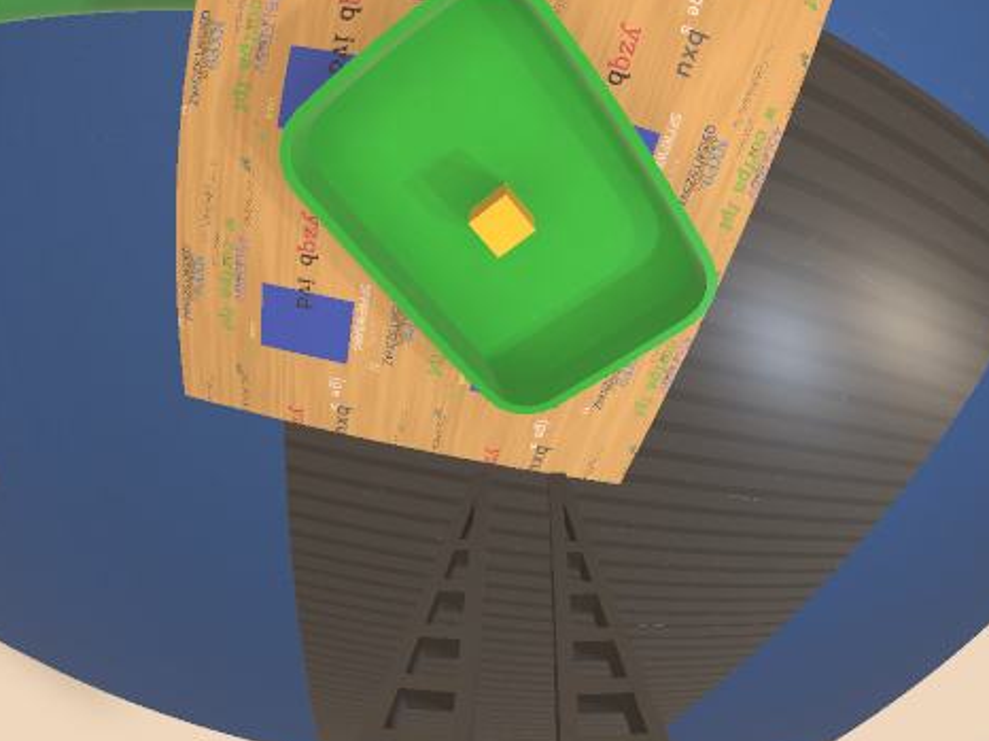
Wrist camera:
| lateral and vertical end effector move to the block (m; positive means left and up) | (0.015, 0.007) |
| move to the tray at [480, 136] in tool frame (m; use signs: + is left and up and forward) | (0.029, 0.056, 0.249) |
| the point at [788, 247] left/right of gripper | right |
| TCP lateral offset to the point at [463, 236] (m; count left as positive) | 0.043 |
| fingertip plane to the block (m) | 0.221 |
